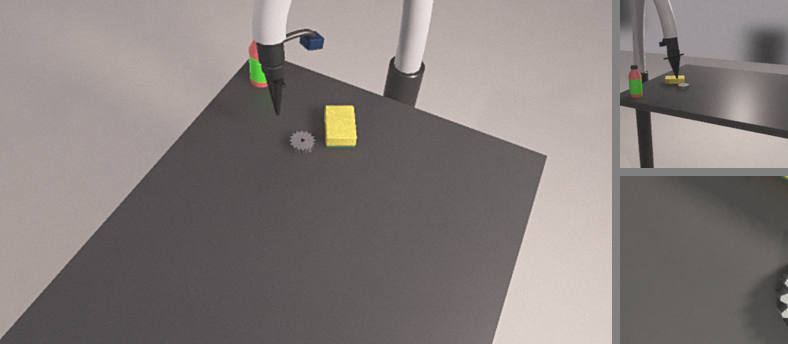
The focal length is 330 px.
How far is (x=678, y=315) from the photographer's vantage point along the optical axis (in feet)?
0.69

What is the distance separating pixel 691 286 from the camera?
209 mm

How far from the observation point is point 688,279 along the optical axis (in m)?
0.21

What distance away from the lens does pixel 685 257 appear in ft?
0.68

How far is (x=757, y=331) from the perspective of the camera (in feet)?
0.70

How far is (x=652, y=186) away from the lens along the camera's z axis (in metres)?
0.20
